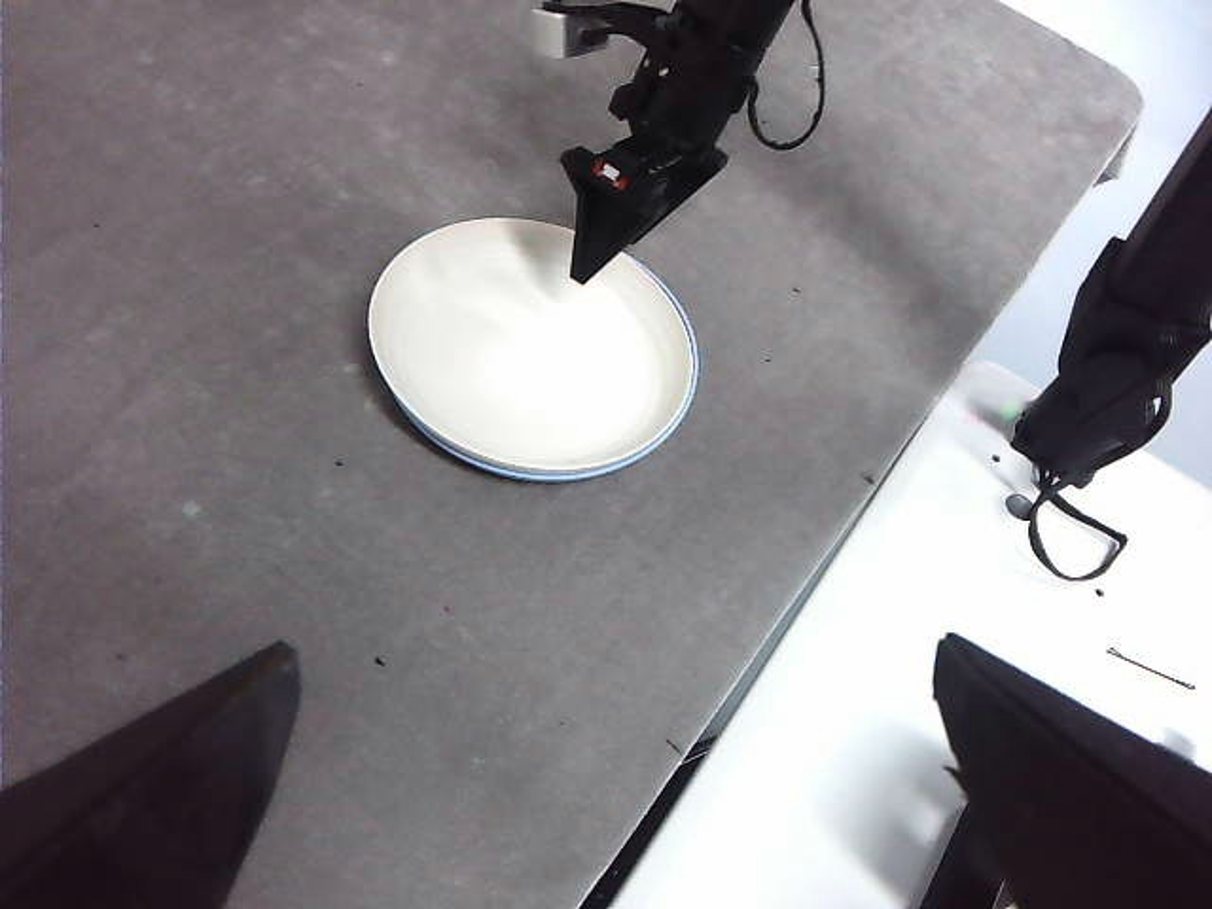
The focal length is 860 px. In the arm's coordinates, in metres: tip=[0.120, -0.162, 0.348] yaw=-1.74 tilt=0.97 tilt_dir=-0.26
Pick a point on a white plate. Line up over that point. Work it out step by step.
White plate: pixel (531, 351)
Where the gripper would land: below the picture
Offset right in the picture ≈ -0.022 m
Offset up in the picture ≈ 0.329 m
Picture right, in the arm's axes = (cos(yaw), sin(yaw)) = (cos(-1.74), sin(-1.74)) = (-0.168, -0.986)
Picture up, in the arm's axes = (-sin(yaw), cos(yaw)) = (0.986, -0.168)
Move = offset right * picture right + offset up * picture up = -0.022 * (-0.168, -0.986) + 0.329 * (0.986, -0.168) = (0.328, -0.034) m
Target = tip + move = (0.120, -0.162) + (0.328, -0.034) = (0.448, -0.196) m
Distance to move = sqrt(0.328^2 + (-0.034)^2) = 0.330 m
Lined up before moving (within 0.02 m)? 0.330 >= 0.02, so no
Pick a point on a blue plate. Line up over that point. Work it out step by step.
Blue plate: pixel (677, 402)
Where the gripper would land: below the picture
Offset right in the picture ≈ 0.071 m
Offset up in the picture ≈ 0.288 m
Picture right, in the arm's axes = (cos(yaw), sin(yaw)) = (cos(-1.74), sin(-1.74)) = (-0.168, -0.986)
Picture up, in the arm's axes = (-sin(yaw), cos(yaw)) = (0.986, -0.168)
Move = offset right * picture right + offset up * picture up = 0.071 * (-0.168, -0.986) + 0.288 * (0.986, -0.168) = (0.272, -0.118) m
Target = tip + move = (0.120, -0.162) + (0.272, -0.118) = (0.392, -0.280) m
Distance to move = sqrt(0.272^2 + (-0.118)^2) = 0.296 m
Lined up before moving (within 0.02 m)? 0.296 >= 0.02, so no
